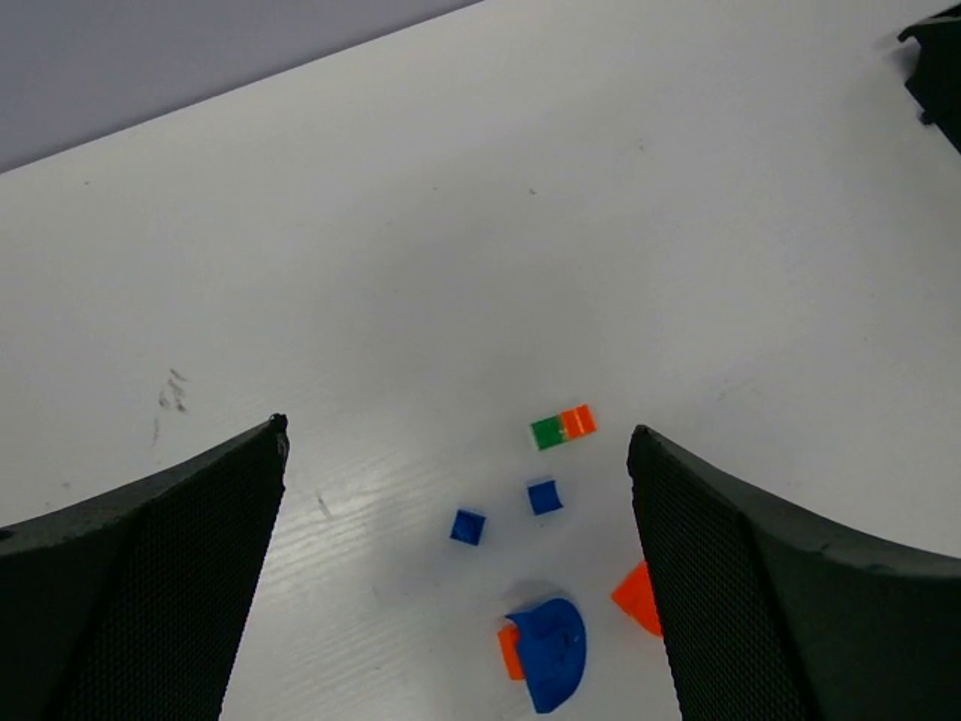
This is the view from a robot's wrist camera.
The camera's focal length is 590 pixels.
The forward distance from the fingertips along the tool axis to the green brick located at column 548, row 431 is 4 in.
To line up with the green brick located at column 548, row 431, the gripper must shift right.
